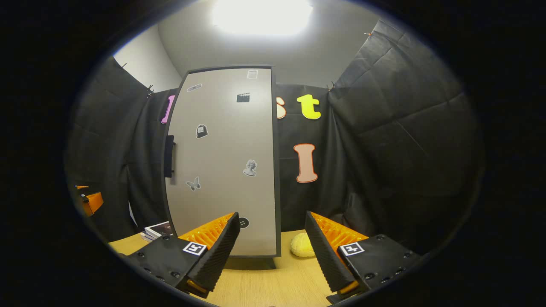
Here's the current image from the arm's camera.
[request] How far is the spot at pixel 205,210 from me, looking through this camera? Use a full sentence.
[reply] In this image, the depth of the spot at pixel 205,210 is roughly 0.357 metres.
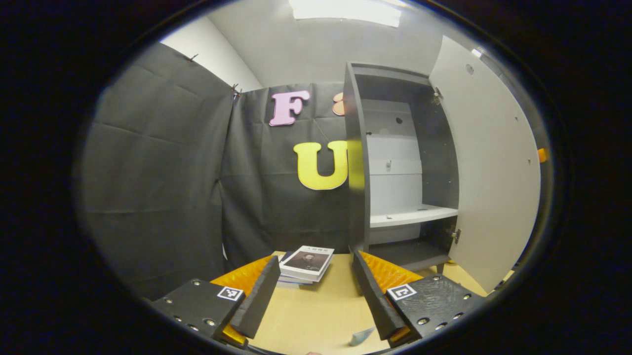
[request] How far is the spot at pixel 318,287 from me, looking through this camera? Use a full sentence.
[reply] In this image, the depth of the spot at pixel 318,287 is roughly 0.500 metres.
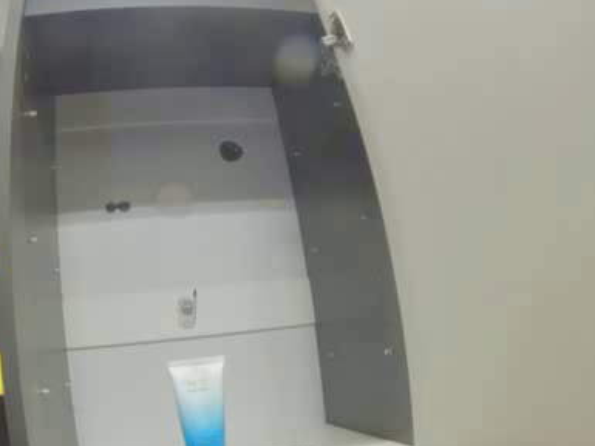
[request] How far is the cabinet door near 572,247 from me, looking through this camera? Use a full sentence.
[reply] In this image, the depth of the cabinet door near 572,247 is roughly 0.275 metres.
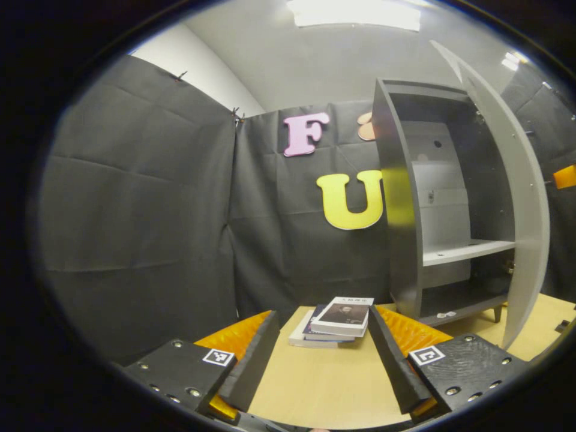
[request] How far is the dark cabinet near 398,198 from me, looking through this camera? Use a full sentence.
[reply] In this image, the depth of the dark cabinet near 398,198 is roughly 0.516 metres.
